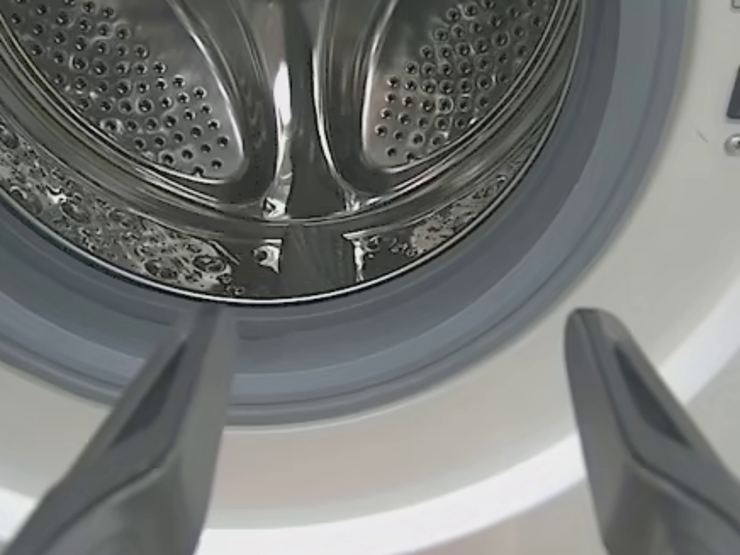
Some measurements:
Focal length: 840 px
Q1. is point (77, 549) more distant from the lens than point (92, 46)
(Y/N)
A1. N

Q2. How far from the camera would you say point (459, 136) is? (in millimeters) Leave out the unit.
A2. 669

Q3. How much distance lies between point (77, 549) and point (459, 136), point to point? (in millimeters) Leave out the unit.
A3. 620

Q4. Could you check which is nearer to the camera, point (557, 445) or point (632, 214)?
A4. point (632, 214)

